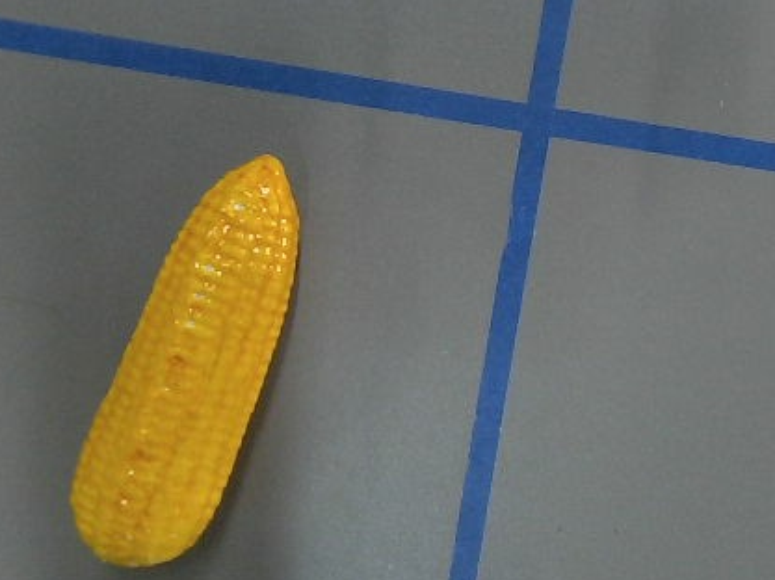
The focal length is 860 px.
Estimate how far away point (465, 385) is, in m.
0.312
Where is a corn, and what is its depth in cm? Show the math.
Pixel: (171, 421)
Edge pixels: (115, 562), (276, 160)
Apparent span = √((276 - 115)² + (562 - 160)²) = 433 px
True span ≈ 13.4 cm
Depth = focal length · true span / apparent span = 860 · 13.4 / 433 = 26.6 cm
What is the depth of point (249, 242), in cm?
26.4
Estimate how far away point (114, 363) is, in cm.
30.3
